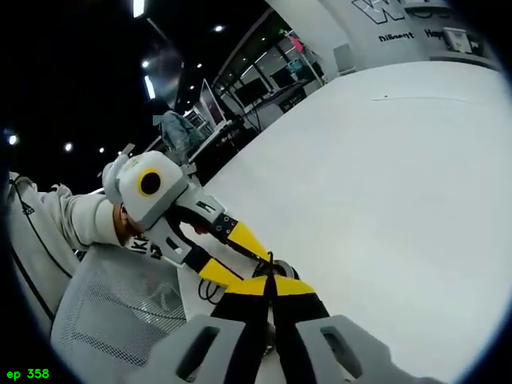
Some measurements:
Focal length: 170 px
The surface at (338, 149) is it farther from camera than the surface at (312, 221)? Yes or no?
Yes.

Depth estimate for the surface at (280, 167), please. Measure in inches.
Approximately 12.9 inches.

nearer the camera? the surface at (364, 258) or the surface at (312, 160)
The surface at (364, 258).

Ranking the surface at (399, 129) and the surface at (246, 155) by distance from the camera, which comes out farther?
The surface at (246, 155).

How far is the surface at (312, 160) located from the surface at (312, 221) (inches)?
Approximately 5.1 inches.

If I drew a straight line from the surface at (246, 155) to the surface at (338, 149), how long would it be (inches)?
Approximately 13.6 inches.

